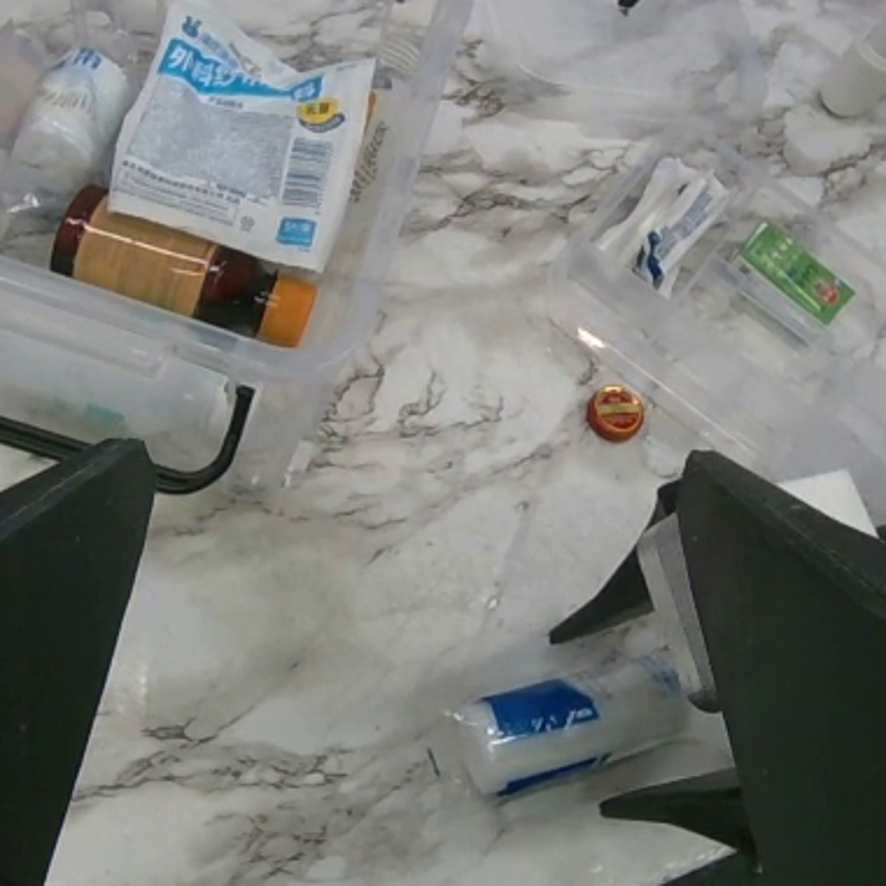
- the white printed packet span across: 9 centimetres
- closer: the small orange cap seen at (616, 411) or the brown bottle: The brown bottle
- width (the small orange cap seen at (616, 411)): 3 centimetres
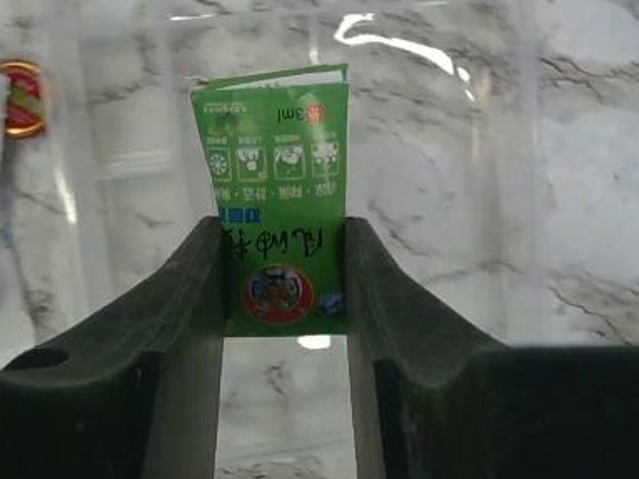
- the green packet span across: 3 centimetres
